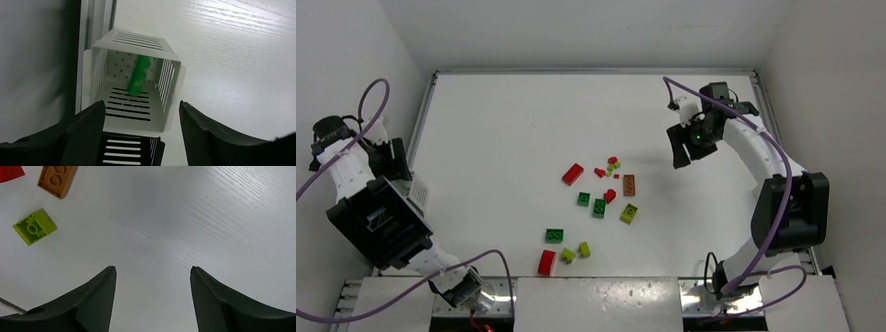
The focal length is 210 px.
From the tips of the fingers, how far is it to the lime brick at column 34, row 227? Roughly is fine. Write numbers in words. one hundred ninety-five millimetres
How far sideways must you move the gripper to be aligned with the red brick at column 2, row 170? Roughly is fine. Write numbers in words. one hundred sixty-two millimetres to the left
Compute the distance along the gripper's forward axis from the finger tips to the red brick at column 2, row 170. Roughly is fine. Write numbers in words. one hundred twenty-three millimetres
